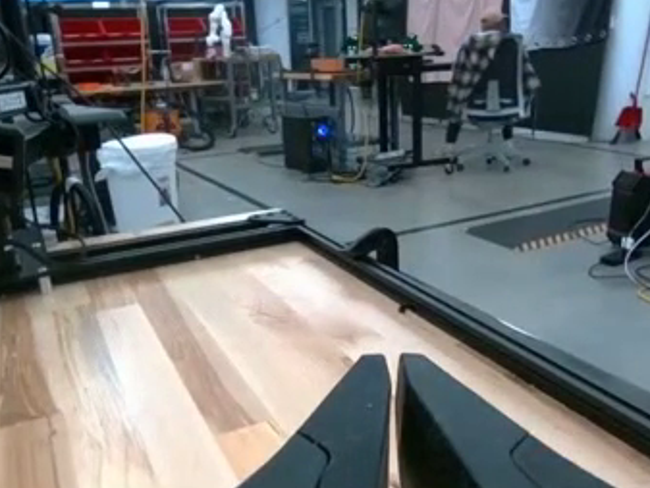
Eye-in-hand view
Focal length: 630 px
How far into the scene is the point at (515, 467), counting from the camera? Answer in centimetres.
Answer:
About 6.5 cm.
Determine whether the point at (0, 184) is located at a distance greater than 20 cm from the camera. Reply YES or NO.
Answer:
YES.
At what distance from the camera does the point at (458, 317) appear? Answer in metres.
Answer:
About 0.548 m.
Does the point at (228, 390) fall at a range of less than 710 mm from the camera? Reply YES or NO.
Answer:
YES.
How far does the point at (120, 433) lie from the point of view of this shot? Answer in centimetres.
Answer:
About 42.6 cm.
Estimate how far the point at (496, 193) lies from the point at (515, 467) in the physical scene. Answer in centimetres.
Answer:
About 498.0 cm.
